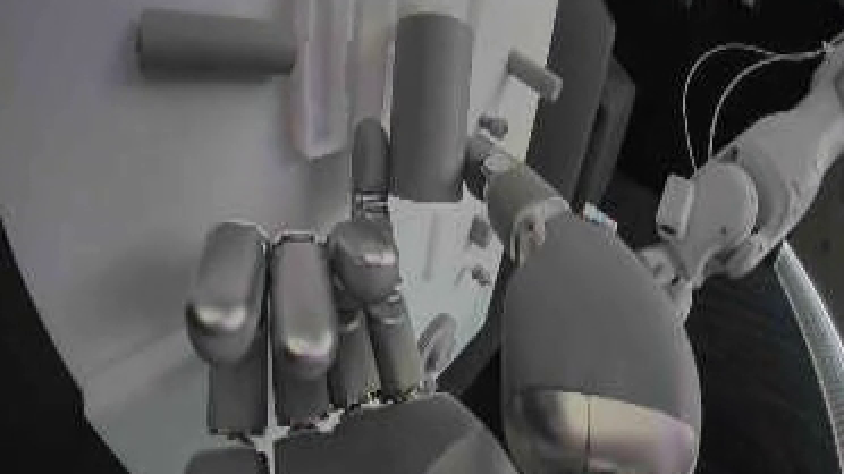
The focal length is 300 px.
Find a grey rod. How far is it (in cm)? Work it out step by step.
Location: (207, 39)
Edge pixels: (216, 75), (218, 14)
Size in pixels = sqrt((218 - 216)^2 + (75 - 14)^2) = 61 px
True size ≈ 1.5 cm
Depth = focal length * true size / size in pixels = 300 * 1.5 / 61 = 7.4 cm
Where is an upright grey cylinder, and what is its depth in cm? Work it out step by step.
Location: (429, 96)
Edge pixels: (391, 105), (468, 109)
Size in pixels = sqrt((468 - 391)^2 + (109 - 105)^2) = 77 px
True size ≈ 3.2 cm
Depth = focal length * true size / size in pixels = 300 * 3.2 / 77 = 12.5 cm
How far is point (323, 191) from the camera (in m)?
0.138
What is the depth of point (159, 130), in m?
0.076
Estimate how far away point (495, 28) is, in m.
0.191
